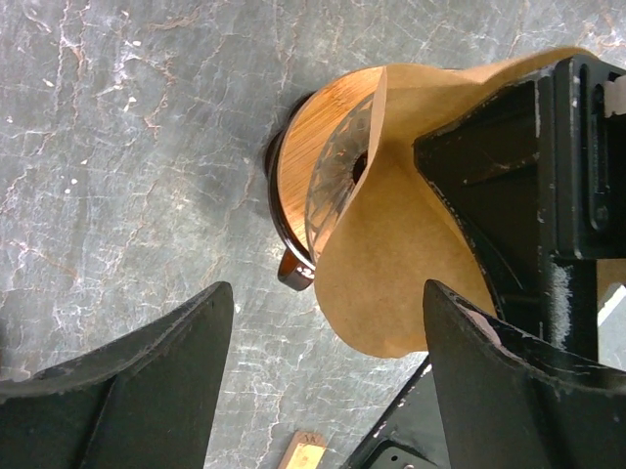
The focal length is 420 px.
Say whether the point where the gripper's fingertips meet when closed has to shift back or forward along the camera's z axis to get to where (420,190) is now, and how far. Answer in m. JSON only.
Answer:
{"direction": "forward", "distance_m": 0.023}

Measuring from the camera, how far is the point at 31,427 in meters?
0.05

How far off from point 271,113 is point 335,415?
0.809ft

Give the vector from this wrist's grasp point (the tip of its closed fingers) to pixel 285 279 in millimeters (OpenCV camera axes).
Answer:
(-19, 5, 80)

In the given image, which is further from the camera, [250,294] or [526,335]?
[250,294]

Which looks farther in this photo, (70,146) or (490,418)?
(70,146)

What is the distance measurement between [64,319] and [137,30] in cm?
18.8

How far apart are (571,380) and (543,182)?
5.9 cm

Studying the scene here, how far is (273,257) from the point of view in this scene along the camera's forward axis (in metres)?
0.30

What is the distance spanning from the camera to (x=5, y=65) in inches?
9.30

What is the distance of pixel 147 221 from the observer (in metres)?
0.28

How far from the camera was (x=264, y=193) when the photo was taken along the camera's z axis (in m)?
0.28

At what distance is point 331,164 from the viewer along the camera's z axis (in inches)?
7.32

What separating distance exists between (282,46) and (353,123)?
0.11m

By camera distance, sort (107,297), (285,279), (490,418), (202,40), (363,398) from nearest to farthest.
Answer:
(490,418) → (285,279) → (202,40) → (107,297) → (363,398)

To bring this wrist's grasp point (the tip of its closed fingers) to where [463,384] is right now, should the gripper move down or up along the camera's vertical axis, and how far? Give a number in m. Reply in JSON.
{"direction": "down", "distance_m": 0.017}

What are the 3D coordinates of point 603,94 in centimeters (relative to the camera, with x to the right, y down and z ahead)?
(7.3, -3.5, 10.2)

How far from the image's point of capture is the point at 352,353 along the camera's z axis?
0.34 meters

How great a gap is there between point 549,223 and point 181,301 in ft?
0.82

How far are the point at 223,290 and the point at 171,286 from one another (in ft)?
0.56

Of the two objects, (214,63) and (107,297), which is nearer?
(214,63)

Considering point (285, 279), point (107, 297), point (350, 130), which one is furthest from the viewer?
point (107, 297)

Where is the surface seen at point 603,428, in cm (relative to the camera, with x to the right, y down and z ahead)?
(3.5, 2.4, 5.0)

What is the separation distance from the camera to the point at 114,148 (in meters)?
0.26

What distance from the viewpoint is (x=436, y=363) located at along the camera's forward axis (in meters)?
0.13

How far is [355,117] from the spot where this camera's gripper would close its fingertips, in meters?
0.08

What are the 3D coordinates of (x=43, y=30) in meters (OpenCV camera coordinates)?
(-0.146, -0.111, 0.235)
